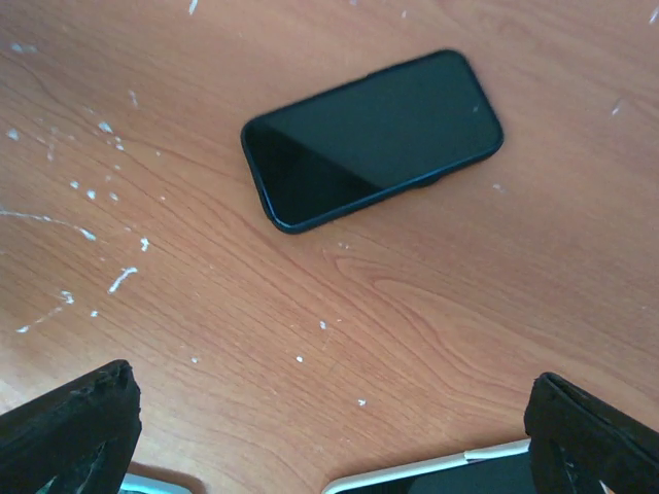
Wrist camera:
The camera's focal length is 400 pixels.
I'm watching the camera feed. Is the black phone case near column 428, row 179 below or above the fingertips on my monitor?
above
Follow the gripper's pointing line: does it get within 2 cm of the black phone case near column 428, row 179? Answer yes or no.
no
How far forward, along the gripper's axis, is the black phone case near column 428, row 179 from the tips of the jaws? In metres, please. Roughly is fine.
0.16 m
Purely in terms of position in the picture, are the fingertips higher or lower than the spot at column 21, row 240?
lower
